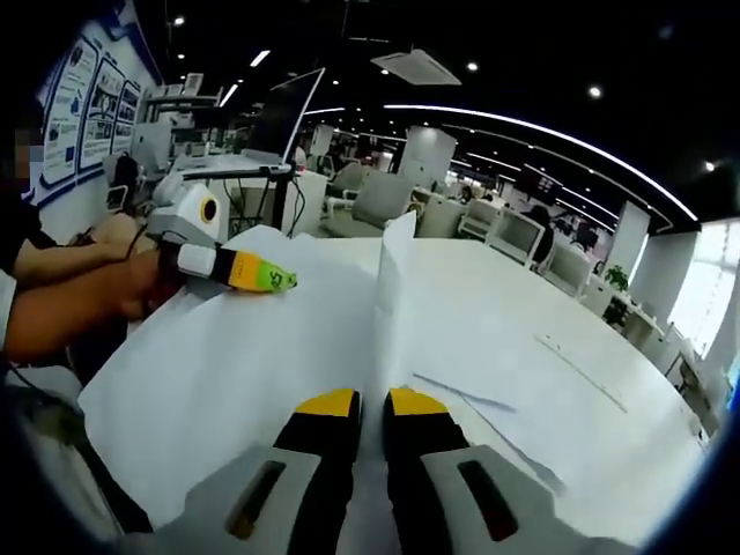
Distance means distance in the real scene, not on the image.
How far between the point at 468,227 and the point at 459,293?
10.637 ft

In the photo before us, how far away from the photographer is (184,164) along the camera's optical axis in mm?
374

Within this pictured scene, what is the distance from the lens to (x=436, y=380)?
24.0 cm

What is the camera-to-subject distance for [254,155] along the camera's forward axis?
1.813ft

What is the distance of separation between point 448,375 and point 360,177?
281.3cm

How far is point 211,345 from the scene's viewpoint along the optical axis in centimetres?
18.6

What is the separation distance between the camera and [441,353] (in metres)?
0.28

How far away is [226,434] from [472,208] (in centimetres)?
374.1

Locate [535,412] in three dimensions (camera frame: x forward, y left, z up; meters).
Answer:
(0.212, -0.201, -0.160)

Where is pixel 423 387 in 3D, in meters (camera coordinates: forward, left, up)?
(0.228, -0.055, -0.110)

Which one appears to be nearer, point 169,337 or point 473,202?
point 169,337

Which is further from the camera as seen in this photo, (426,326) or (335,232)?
(335,232)

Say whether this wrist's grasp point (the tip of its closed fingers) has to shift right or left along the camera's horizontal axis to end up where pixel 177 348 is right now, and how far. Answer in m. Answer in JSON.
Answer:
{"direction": "left", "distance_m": 0.193}

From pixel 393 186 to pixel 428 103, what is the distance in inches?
138.60

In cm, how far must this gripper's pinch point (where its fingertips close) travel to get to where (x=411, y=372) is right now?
12.8

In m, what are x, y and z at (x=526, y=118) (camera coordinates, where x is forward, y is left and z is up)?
(2.728, -2.590, 2.691)

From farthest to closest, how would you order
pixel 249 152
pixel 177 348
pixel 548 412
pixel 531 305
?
pixel 249 152 > pixel 531 305 > pixel 548 412 > pixel 177 348

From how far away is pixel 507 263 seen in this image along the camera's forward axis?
0.85m

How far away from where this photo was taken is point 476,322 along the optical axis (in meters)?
0.38

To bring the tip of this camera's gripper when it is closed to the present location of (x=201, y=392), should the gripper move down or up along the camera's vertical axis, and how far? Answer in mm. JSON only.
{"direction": "down", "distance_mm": 37}

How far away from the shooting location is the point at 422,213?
3.46 m

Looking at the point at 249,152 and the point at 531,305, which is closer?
the point at 531,305

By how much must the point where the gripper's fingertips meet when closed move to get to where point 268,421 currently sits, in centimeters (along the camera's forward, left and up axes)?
(2.5, 8.9, -5.3)

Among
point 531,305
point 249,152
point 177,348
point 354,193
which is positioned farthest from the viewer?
point 354,193

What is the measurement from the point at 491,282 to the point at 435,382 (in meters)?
0.43

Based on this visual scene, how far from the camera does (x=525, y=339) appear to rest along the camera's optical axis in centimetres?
36.0

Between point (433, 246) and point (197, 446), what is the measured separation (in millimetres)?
719
